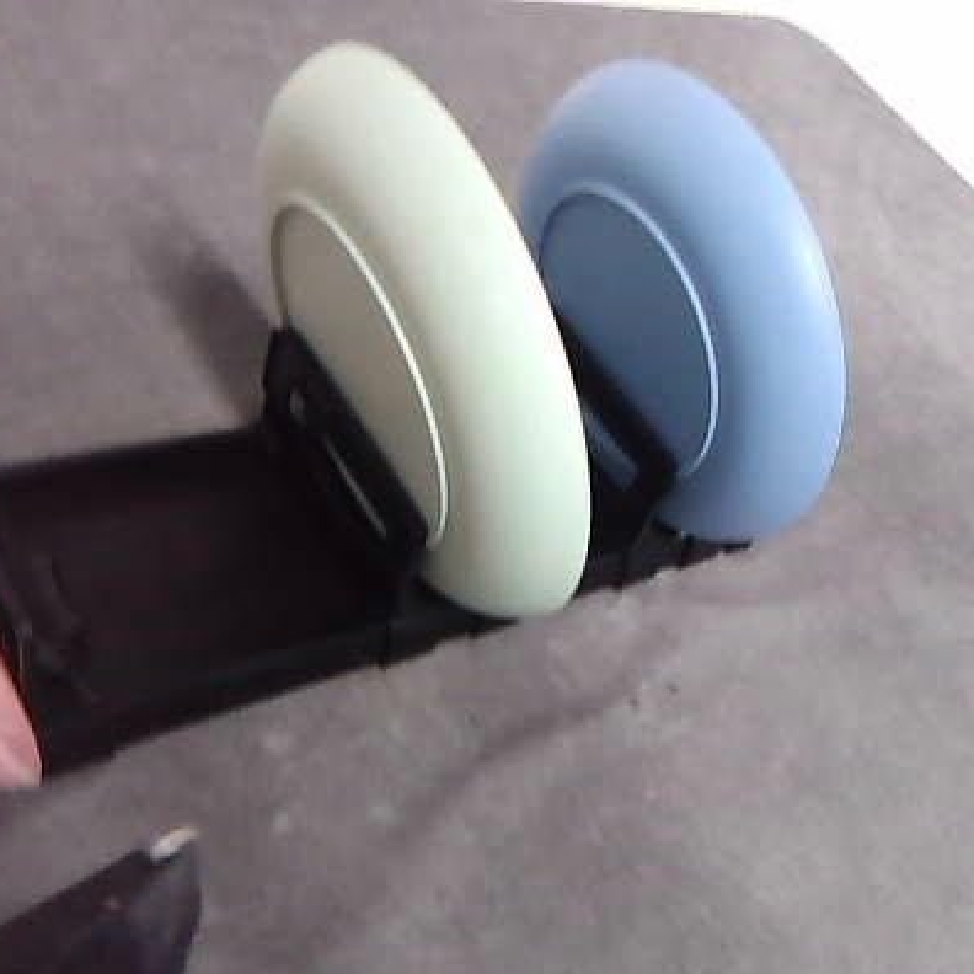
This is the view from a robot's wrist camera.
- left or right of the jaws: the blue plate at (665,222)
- Right, I think.
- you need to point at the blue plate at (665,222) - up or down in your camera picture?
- Nudge it up.
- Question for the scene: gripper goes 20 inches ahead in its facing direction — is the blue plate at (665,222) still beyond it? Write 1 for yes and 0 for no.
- 0
